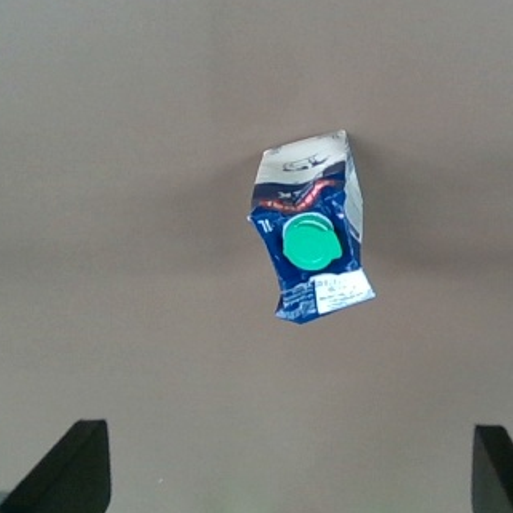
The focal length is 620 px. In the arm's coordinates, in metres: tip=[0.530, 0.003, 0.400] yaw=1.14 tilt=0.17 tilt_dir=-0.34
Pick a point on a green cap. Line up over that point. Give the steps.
Green cap: pixel (310, 245)
Where the gripper would land: (309, 213)
Offset right in the picture ≈ 0.000 m
Offset up in the picture ≈ -0.017 m
Picture right, in the arm's axes = (cos(yaw), sin(yaw)) = (cos(1.14), sin(1.14)) = (0.418, 0.909)
Picture up, in the arm's axes = (-sin(yaw), cos(yaw)) = (-0.909, 0.418)
Move = offset right × picture right + offset up × picture up = 0.000 × (0.418, 0.909) + (-0.017) × (-0.909, 0.418) = (0.015, -0.007) m
Target = tip + move = (0.530, 0.003) + (0.015, -0.007) = (0.545, -0.004) m
Length of the move = √(0.015² + (-0.007)²) = 0.017 m
Already lined up (within 0.02 m)? 0.017 < 0.02, so yes
